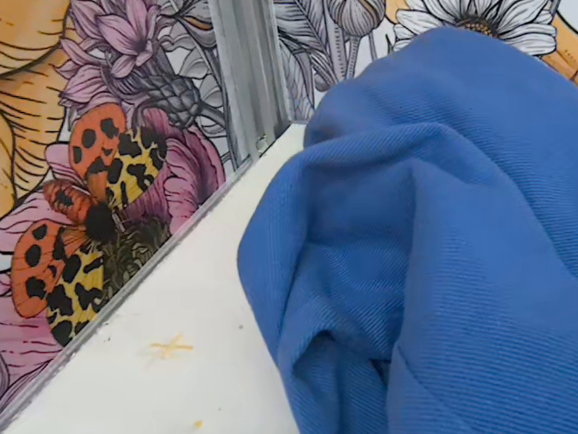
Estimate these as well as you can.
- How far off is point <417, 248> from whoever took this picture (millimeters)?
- around 185 millimeters
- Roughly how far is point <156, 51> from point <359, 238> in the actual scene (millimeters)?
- around 274 millimeters
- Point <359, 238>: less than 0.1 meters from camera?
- no
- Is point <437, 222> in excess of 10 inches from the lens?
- no
